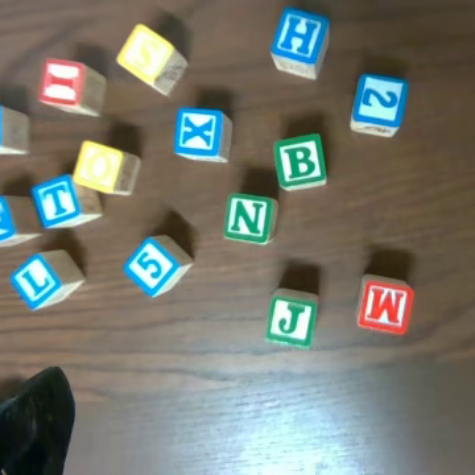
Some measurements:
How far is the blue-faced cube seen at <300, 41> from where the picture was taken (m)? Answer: The camera is 0.267 m from the blue-faced cube seen at <300, 41>.
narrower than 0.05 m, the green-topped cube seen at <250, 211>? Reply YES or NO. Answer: YES.
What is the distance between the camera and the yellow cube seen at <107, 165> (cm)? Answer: About 28.8 cm.
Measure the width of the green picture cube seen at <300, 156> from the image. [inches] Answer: Probably around 1.2 in.
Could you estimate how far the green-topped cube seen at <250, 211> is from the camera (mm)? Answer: It's roughly 276 mm from the lens.
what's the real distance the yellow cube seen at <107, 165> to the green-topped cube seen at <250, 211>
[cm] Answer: It's about 10.3 cm.
